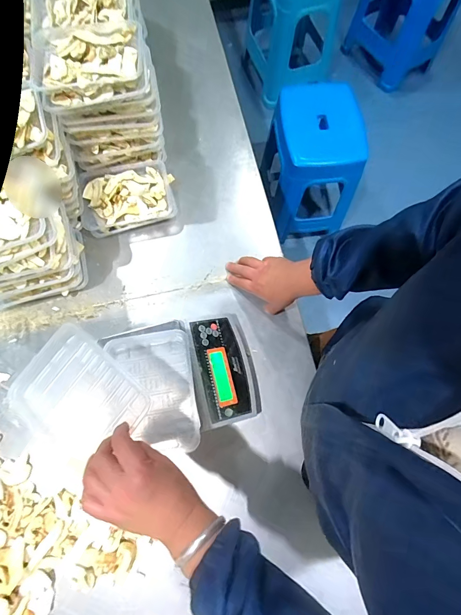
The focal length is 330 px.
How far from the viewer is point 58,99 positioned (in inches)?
22.10

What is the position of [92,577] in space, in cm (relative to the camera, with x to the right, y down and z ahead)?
(-21.8, 42.6, 52.7)

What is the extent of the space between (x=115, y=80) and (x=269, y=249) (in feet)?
1.296

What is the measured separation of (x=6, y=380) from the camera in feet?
2.050

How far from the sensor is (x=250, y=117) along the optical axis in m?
1.656

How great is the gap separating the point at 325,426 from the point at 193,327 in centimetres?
33.5

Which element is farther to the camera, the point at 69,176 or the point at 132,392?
the point at 69,176

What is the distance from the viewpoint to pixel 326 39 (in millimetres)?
1675

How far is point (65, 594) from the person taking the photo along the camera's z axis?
53.4cm

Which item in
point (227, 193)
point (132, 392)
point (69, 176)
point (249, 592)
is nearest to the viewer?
point (249, 592)

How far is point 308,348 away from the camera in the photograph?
63.9 cm

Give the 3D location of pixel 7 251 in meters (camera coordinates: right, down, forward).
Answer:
(-0.354, -0.088, 0.529)

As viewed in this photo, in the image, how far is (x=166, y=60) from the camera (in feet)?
2.651

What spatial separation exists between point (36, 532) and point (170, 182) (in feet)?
2.199

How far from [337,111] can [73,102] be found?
3.012 feet

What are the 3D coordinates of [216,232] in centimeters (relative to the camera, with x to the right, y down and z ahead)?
(-2.9, -15.7, 70.0)

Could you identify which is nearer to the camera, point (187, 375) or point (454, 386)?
point (454, 386)

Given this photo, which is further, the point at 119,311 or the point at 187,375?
the point at 119,311

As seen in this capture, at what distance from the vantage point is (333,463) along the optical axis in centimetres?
26.3

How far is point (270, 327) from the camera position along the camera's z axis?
0.643 metres

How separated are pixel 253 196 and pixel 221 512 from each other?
61.0cm

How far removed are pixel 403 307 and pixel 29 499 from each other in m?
0.655

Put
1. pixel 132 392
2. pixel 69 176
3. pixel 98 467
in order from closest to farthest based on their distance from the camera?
pixel 98 467, pixel 132 392, pixel 69 176
